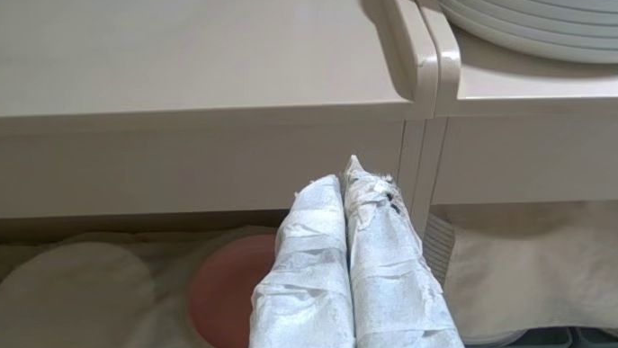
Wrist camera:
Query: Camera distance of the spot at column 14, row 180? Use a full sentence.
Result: From the lens, the spot at column 14, row 180 is about 42.2 cm away.
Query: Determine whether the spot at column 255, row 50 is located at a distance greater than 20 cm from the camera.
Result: Yes
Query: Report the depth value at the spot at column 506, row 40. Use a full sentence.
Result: Looking through the camera, the spot at column 506, row 40 is about 42.2 cm away.
